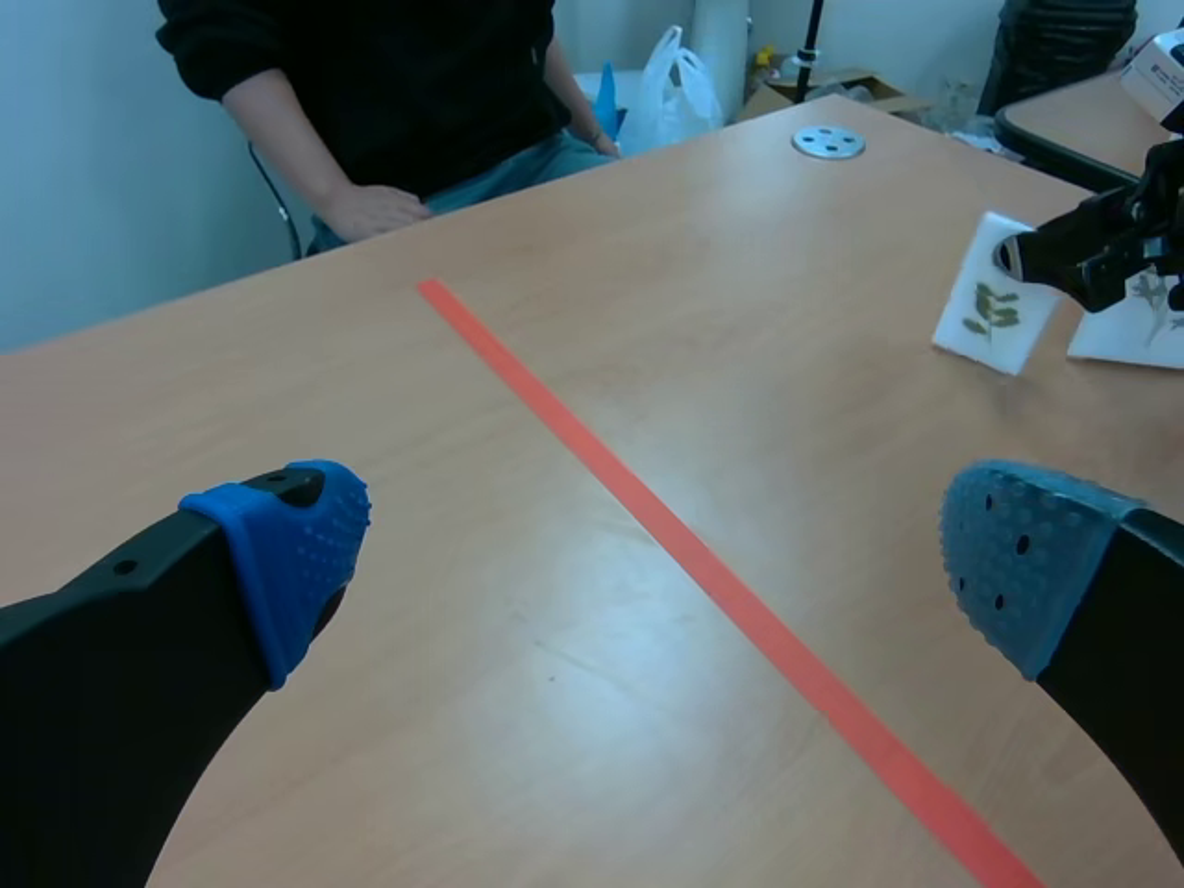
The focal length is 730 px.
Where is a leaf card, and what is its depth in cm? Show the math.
Pixel: (988, 296)
Endpoints: (957, 276), (1052, 314)
Size in the image = sqrt((1052 - 957)^2 + (314 - 276)^2) = 102 px
Physical size ≈ 6.4 cm
Depth = focal length * physical size / size in the image = 730 * 6.4 / 102 = 45.8 cm
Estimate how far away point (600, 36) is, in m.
2.741
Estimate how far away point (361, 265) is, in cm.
62.4
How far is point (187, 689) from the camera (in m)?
0.077
